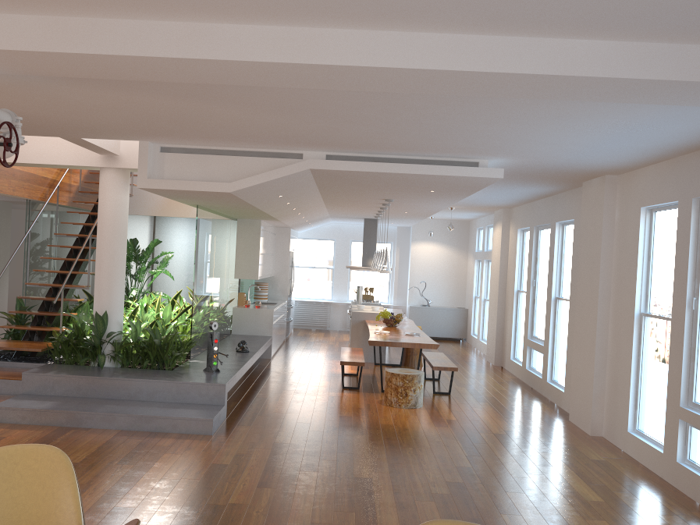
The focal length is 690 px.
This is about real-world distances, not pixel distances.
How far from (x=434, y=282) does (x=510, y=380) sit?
5536mm

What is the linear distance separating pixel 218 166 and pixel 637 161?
382cm

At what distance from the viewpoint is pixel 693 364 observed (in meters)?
5.58

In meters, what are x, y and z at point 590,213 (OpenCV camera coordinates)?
(2.61, -0.53, 7.61)

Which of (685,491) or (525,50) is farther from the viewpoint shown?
(685,491)

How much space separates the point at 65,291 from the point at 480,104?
6.47 metres

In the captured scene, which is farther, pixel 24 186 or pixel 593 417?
pixel 24 186

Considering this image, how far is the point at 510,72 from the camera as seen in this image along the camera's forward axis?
3323 millimetres

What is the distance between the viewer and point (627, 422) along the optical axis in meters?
6.65

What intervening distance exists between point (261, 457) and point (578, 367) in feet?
12.6

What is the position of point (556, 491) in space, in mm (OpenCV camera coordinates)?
(1585, 1760, 5338)

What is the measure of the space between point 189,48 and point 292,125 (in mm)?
2056

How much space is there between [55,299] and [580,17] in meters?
6.63

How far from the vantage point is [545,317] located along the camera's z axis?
981 centimetres

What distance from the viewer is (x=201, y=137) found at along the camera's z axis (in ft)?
20.0

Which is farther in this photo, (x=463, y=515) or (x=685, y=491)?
(x=685, y=491)

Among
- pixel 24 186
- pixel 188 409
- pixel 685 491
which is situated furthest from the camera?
pixel 24 186

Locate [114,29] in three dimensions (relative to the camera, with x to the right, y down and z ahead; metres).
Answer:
(-1.14, -1.12, 3.31)

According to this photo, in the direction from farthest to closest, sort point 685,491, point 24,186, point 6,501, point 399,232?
point 399,232 > point 24,186 > point 685,491 > point 6,501

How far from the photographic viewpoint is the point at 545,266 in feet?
32.5

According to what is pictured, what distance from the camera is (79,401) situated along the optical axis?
6.78 meters

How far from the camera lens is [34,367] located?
753 centimetres

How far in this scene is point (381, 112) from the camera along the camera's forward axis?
4.72 meters
